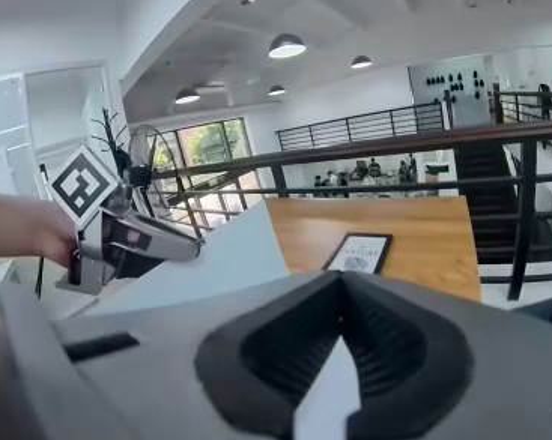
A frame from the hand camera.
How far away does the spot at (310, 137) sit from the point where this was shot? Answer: 691.3cm
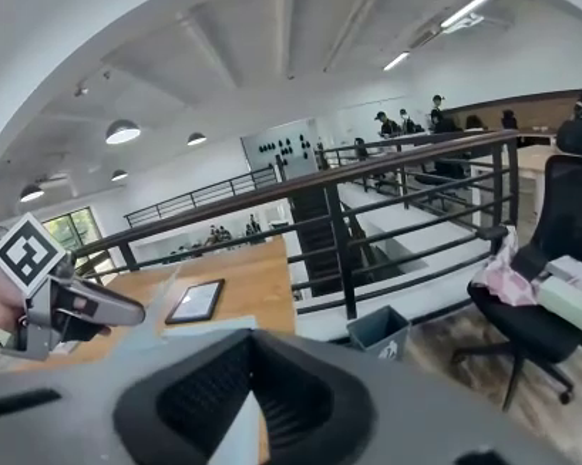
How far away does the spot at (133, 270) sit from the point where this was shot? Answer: 114.9cm
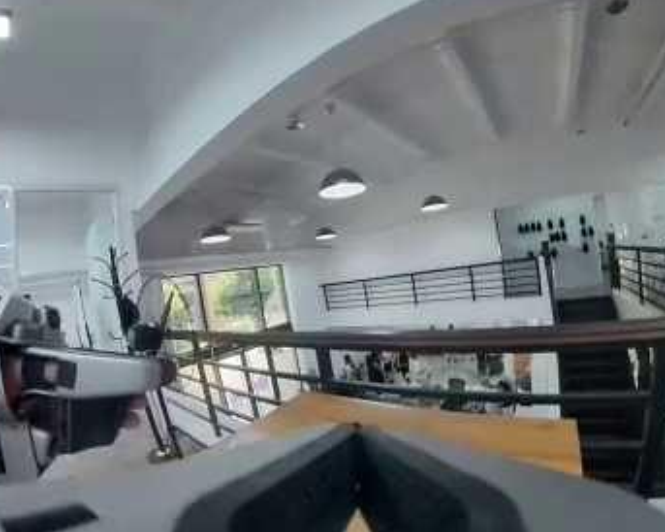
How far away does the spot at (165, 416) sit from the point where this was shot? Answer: 165.8cm
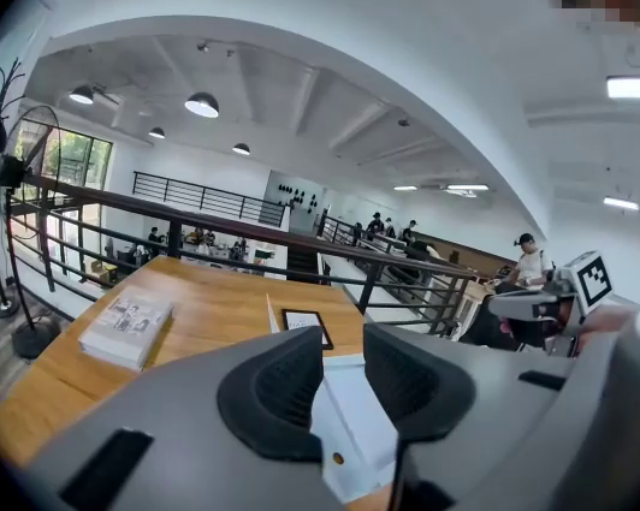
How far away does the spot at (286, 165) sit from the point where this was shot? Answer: 583.7cm
